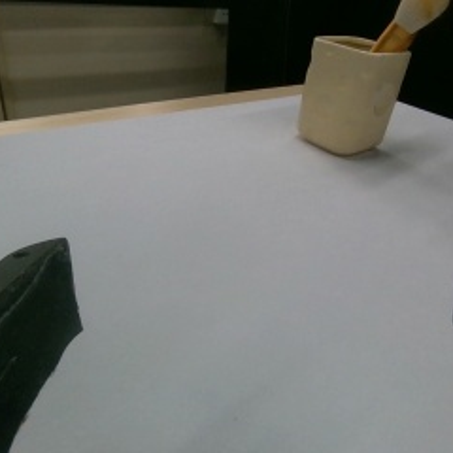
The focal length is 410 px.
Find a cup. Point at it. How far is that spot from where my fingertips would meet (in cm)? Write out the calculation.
Where the fingertips would meet: at (260, 254), depth ≈ 11.4 cm
Cup: at (353, 80), depth ≈ 40.0 cm
Forward = object depth - fingertip depth = 40.0 - 11.4 = 28.6 cm
Right of the fingertips ≈ 11.6 cm
Down from the fingertips ≈ -15.2 cm
Straight-line distance = √(forward² + right² + down²) = √(28.6² + 11.6² + (-15.2)²) = 34.4 cm
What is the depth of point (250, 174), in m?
0.39
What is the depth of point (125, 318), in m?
0.22
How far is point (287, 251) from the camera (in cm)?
28.9
